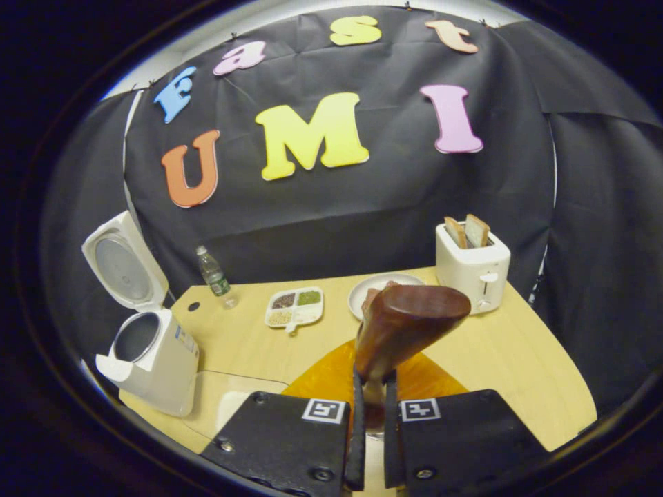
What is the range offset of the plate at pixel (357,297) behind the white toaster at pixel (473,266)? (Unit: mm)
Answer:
214 mm
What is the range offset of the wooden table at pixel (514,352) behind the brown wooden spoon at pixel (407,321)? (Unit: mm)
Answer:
202 mm
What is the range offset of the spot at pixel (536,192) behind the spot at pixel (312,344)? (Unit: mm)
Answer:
105 mm
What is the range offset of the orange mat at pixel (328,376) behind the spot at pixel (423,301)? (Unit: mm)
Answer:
31 mm
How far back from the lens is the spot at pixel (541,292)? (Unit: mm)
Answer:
671 mm
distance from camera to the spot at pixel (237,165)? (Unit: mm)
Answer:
700 mm
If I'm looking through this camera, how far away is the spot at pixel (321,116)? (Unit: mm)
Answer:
621 mm
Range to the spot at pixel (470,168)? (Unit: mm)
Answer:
592 mm
